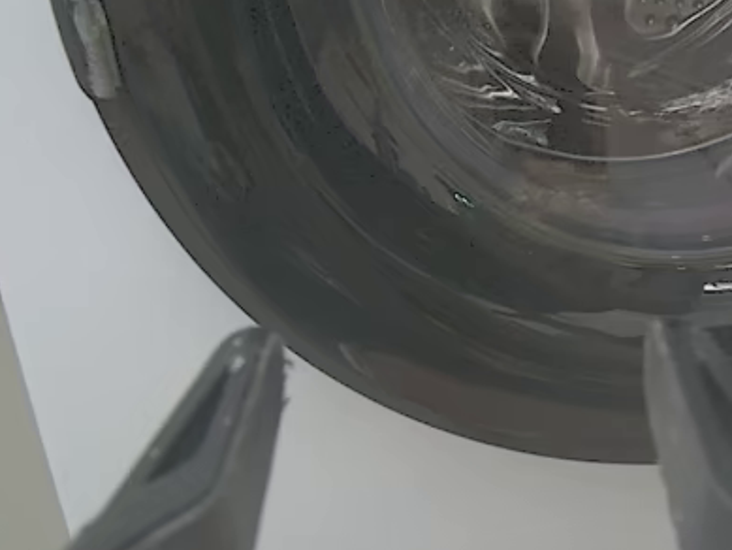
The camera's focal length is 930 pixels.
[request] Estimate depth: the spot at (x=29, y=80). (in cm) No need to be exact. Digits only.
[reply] 39
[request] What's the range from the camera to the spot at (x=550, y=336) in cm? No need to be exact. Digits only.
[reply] 44
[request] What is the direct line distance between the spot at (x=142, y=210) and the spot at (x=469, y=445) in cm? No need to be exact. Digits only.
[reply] 22
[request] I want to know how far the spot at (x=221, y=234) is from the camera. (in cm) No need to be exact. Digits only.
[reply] 40
